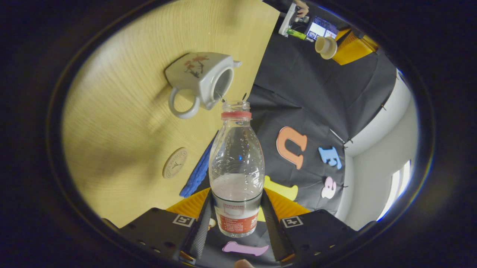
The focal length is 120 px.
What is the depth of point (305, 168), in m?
0.842
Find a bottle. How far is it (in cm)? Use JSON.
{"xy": [236, 161], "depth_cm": 10.3}
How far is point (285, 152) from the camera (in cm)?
84.5
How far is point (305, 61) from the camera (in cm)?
69.1
